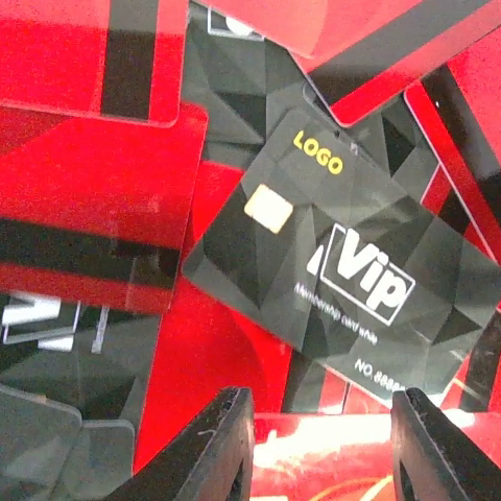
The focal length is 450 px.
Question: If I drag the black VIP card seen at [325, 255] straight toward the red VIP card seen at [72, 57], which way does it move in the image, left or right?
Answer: left

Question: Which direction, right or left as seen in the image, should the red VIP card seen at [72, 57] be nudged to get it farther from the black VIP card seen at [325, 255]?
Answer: left

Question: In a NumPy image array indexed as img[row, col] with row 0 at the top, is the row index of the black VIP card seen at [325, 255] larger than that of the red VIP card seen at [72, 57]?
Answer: yes

